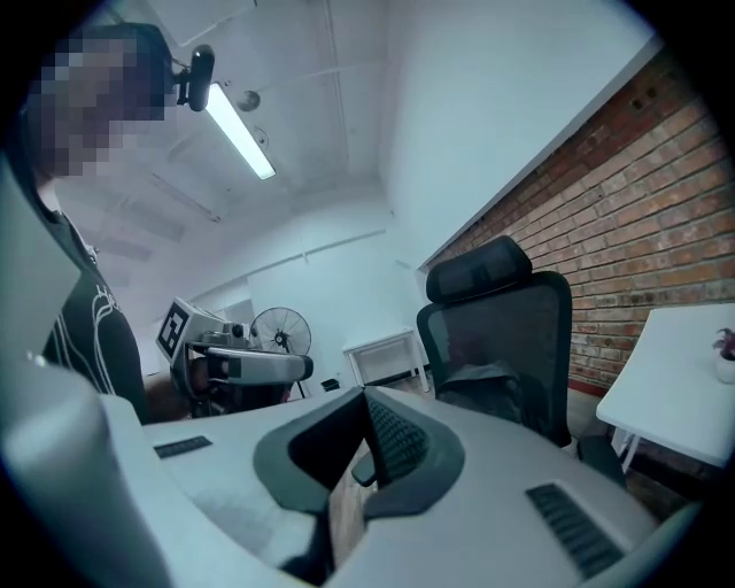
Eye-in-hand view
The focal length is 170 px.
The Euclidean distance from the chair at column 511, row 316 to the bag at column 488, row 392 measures 0.24 m.
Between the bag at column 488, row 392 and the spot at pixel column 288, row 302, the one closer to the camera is the bag at column 488, row 392.
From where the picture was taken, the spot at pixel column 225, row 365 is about 0.13 m away.
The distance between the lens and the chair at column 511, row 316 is 0.43 m.
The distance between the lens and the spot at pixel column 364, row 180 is 2.38 m.
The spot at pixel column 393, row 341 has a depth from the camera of 2.09 m.
